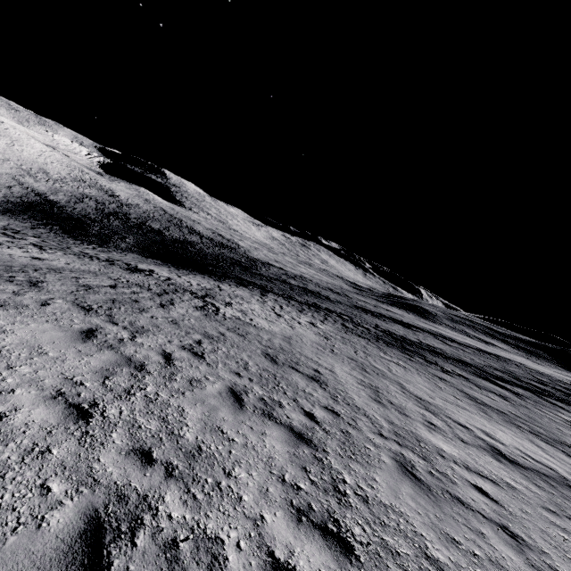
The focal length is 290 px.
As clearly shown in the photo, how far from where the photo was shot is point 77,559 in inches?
100

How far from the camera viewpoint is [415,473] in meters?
6.14

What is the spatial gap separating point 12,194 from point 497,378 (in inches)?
3499

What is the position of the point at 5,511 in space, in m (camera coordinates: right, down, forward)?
(-2.67, 2.16, 2.72)

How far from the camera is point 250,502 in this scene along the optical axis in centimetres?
384

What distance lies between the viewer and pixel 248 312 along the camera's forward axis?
19297 mm

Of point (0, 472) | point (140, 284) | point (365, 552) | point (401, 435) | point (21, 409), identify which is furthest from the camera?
point (140, 284)

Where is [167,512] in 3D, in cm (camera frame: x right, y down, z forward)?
(-136, 262, 329)

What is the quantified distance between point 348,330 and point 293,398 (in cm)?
1933

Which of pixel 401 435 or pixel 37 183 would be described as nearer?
pixel 401 435

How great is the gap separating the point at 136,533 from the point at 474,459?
8.91m

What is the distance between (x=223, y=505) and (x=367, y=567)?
1915 millimetres

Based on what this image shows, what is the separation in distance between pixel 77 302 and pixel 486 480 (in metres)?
12.9

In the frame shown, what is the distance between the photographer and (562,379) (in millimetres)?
32188

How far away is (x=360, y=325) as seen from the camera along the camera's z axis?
31.8 meters

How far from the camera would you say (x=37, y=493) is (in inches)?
118

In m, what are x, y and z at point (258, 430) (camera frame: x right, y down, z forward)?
(-0.54, 2.86, 5.63)

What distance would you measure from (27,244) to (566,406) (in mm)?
40564

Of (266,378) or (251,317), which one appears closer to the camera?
(266,378)

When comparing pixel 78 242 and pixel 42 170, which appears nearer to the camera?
pixel 78 242

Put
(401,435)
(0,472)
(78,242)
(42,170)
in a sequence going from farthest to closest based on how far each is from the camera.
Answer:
(42,170)
(78,242)
(401,435)
(0,472)

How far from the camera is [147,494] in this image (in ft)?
11.2

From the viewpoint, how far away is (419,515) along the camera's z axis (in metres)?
4.83
